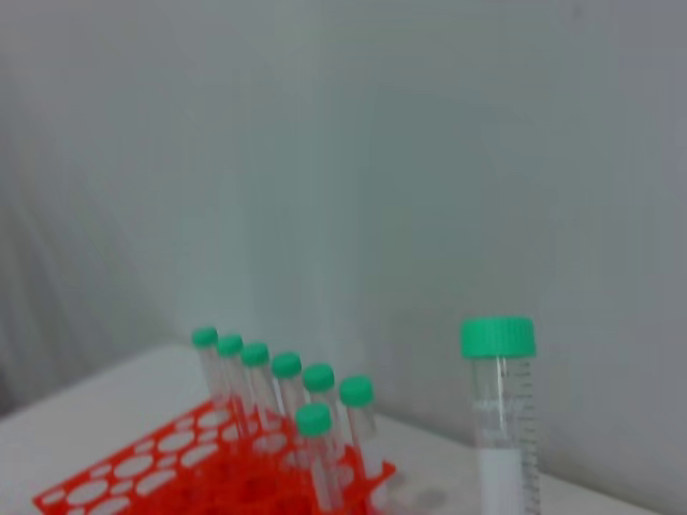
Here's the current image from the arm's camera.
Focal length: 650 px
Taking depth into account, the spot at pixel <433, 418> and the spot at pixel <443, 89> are 304 mm apart.
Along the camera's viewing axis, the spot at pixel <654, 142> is 389 mm out.
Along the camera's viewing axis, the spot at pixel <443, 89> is 467 mm out.
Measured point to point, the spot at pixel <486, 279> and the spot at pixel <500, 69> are 160 mm apart.
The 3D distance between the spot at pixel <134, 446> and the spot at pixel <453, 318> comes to 313 mm.
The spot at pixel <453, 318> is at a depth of 544 mm.
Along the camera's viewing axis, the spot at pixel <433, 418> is 605 mm out.
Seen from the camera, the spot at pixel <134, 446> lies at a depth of 597 mm.
